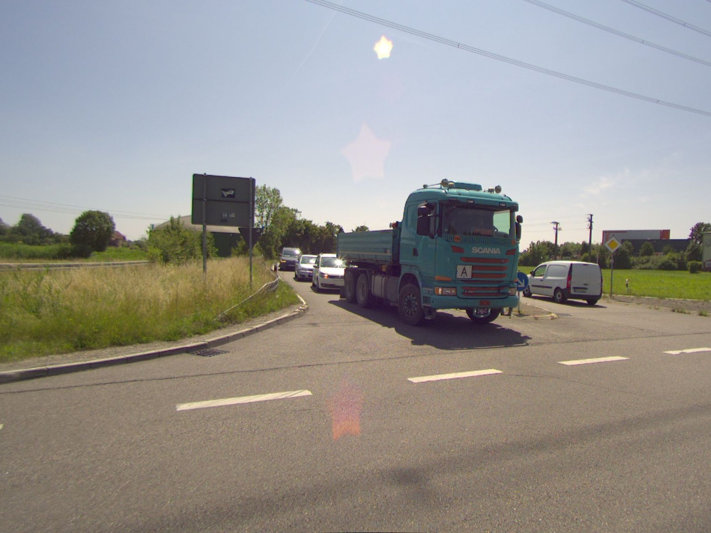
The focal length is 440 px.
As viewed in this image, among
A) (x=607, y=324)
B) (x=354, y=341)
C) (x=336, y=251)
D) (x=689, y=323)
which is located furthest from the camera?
(x=336, y=251)

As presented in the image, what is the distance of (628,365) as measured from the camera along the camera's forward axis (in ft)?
22.7

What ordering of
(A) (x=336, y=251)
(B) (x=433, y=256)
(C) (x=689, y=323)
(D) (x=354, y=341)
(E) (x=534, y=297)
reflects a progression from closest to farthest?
(D) (x=354, y=341)
(B) (x=433, y=256)
(C) (x=689, y=323)
(A) (x=336, y=251)
(E) (x=534, y=297)

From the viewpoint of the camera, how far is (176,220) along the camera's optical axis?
43997 mm

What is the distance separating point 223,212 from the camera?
48.8ft

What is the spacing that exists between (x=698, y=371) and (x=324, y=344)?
610 centimetres

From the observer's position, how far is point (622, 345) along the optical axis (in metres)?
8.58

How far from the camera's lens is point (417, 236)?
34.7 ft

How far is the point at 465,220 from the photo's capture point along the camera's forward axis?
11680mm

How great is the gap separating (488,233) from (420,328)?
2.73 metres

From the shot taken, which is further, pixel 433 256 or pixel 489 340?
pixel 433 256

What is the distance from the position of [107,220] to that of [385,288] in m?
72.5

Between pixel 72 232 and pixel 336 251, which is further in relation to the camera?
pixel 72 232

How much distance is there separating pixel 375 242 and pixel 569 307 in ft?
25.9

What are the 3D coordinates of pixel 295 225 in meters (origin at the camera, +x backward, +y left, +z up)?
(-79.85, 10.74, 7.09)

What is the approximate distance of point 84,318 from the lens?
302 inches

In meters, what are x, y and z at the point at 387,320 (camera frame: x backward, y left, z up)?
(-11.15, -0.83, -1.32)

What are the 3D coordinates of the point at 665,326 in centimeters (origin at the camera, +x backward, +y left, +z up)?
(-1150, -841, -157)

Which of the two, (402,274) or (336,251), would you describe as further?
(336,251)

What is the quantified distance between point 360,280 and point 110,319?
7792 mm

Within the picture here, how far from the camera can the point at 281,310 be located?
11302 mm

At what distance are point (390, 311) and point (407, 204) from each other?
3129 millimetres

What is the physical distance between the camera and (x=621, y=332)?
34.0 feet
